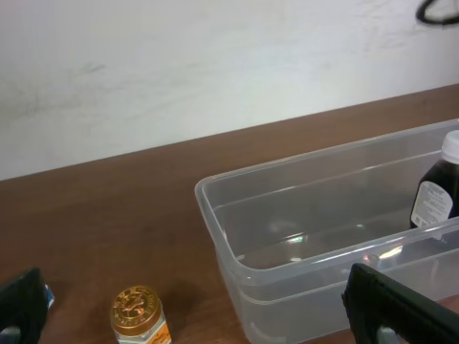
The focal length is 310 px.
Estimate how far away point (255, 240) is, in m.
0.340
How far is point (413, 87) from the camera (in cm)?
69.8
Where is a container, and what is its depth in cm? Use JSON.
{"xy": [307, 211], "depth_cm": 33.9}
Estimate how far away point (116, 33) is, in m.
0.528
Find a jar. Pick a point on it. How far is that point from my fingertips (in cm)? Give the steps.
Where the fingertips would meet: at (195, 282), depth ≈ 9.5 cm
Jar: at (139, 325), depth ≈ 22.7 cm
Ahead = object depth − fingertip depth = 22.7 − 9.5 = 13.2 cm
Right of the fingertips ≈ -4.3 cm
Down from the fingertips ≈ 7.8 cm
Total distance = √(ahead² + right² + down²) = √(13.2² + (-4.3)² + 7.8²) = 15.9 cm
